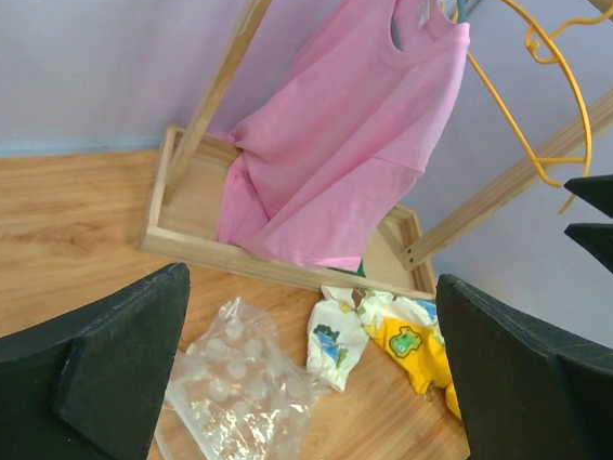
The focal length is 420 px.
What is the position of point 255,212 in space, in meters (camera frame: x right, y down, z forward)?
(-0.092, -0.031, 0.760)

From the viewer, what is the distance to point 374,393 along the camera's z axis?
27.47 inches

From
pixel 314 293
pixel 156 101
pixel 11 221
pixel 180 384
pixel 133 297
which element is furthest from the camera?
pixel 314 293

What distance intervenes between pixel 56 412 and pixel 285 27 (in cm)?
71.7

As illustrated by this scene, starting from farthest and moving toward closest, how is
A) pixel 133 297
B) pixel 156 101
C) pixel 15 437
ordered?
pixel 156 101
pixel 133 297
pixel 15 437

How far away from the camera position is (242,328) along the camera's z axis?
0.584m

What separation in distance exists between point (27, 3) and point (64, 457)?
0.551 meters

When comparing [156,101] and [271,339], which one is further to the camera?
[156,101]

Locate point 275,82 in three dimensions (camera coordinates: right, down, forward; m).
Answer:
(-0.059, -0.280, 0.799)

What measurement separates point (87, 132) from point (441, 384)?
729 mm

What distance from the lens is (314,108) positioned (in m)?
0.623

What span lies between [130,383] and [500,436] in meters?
0.088

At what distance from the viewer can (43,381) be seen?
0.071 metres

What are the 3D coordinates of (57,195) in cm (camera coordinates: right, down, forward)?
(-35.9, -5.0, 60.9)

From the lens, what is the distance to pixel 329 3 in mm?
694

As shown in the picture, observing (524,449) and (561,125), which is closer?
(524,449)

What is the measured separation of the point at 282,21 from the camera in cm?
67.6

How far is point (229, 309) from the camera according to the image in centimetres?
60.3

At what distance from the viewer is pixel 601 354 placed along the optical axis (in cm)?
7.7

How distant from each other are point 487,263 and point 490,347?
898mm

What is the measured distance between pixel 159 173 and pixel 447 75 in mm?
453

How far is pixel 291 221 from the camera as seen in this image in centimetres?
50.7

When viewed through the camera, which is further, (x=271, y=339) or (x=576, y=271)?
(x=576, y=271)
